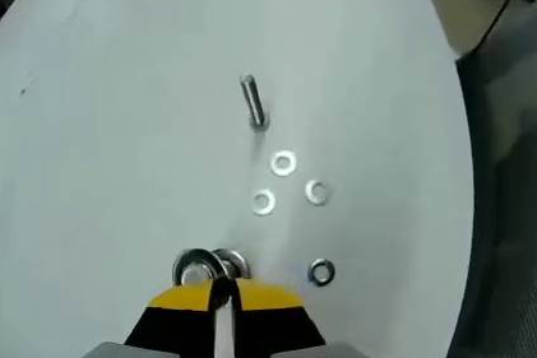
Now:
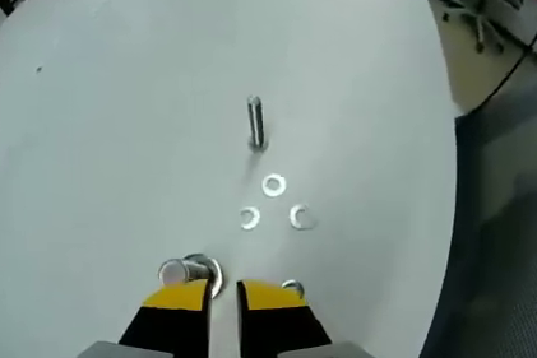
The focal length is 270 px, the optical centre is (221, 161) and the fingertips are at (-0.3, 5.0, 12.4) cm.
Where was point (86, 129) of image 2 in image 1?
[81, 139]
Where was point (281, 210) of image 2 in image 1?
[296, 188]
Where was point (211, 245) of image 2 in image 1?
[230, 234]
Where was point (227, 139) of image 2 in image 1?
[226, 123]
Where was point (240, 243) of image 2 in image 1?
[260, 229]
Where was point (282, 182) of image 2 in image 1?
[292, 159]
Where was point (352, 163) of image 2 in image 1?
[360, 127]
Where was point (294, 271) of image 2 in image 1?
[321, 250]
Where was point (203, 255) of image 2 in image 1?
[223, 249]
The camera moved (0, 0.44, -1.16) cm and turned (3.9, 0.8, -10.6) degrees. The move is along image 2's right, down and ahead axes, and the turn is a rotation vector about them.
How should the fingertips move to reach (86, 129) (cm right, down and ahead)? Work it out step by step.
In image 1: (81, 139)
Lens distortion: too large to triangulate
Estimated depth ~ 28.1 cm
Right of the camera ~ -15.6 cm
Down from the camera ~ -3.7 cm
Offset = (right, down, depth) - fingertips = (-15.6, -3.7, 28.1) - (-0.3, 5.0, 12.4) = (-15.3, -8.7, 15.7) cm
Between the fingers? no
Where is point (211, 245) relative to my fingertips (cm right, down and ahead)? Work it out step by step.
In image 1: (230, 234)
Lens distortion: small
Corrected for the turn = (230, 234) rotated by (-3.9, -0.8, 10.6) degrees = (211, 254)
Disparity in y = 254 - 245 = 9 px, too small to triangulate
Estimated depth ~ 20.4 cm
Right of the camera ~ -0.8 cm
Down from the camera ~ 6.5 cm
Offset = (right, down, depth) - fingertips = (-0.8, 6.5, 20.4) - (-0.3, 5.0, 12.4) = (-0.5, 1.5, 8.0) cm
Between the fingers? no
